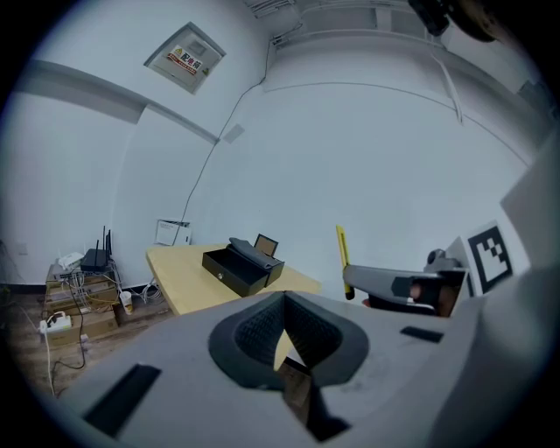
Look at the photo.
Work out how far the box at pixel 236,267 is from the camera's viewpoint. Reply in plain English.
The camera is 53.4 centimetres from the box at pixel 236,267.
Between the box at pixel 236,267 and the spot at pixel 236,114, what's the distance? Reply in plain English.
Roughly 125.7 centimetres in a straight line.
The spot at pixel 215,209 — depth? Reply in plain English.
I'd estimate 106.0 centimetres.
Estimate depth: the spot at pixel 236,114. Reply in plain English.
Around 94.8 centimetres.
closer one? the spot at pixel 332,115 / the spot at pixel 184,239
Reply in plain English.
Closer: the spot at pixel 332,115
